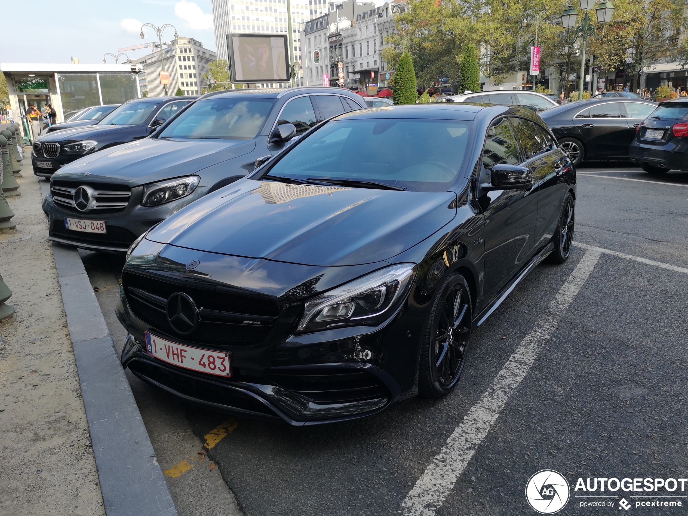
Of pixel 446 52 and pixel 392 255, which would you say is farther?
pixel 446 52

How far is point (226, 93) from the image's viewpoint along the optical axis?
7132mm

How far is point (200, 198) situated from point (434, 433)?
2126 millimetres

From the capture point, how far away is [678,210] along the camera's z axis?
7992 millimetres

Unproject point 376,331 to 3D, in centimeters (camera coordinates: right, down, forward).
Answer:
(14, 32, 243)

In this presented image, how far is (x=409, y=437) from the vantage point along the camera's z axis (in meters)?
2.76

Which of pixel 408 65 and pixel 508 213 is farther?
pixel 408 65

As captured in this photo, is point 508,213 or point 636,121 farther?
point 636,121

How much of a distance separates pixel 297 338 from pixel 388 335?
15.6 inches

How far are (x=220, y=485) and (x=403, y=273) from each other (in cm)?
122

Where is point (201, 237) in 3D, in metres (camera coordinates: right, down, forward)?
(-0.73, -0.10, 2.91)

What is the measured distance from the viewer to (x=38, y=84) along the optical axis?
89.7 ft

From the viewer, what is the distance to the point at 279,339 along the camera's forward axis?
2400mm

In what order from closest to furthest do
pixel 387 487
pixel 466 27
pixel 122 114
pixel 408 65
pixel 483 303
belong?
pixel 387 487, pixel 483 303, pixel 122 114, pixel 408 65, pixel 466 27

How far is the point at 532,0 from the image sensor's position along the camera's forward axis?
4695 cm

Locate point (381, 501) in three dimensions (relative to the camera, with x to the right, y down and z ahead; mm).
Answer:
(155, 995, 2320)

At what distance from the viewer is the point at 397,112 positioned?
4149 mm

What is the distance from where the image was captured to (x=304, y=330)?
239 cm

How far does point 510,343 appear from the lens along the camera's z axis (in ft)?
12.6

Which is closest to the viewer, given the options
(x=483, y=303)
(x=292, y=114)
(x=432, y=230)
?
(x=432, y=230)

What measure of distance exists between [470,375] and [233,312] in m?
1.60

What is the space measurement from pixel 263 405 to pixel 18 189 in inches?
410

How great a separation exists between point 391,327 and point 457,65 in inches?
2195
